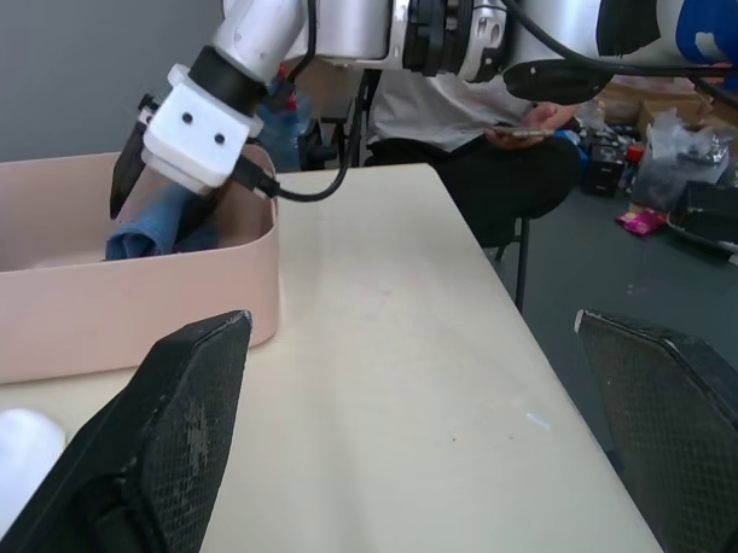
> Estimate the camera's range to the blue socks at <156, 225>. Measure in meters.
Roughly 0.329 meters from the viewpoint.
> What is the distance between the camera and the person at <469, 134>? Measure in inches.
Its depth is about 37.6 inches.
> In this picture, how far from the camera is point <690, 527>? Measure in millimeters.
Approximately 67 millimeters.
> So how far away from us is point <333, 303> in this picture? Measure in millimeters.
Roughly 386 millimeters from the viewpoint.
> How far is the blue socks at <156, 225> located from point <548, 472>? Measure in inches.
Estimated: 11.6 inches.
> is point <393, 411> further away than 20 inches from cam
No
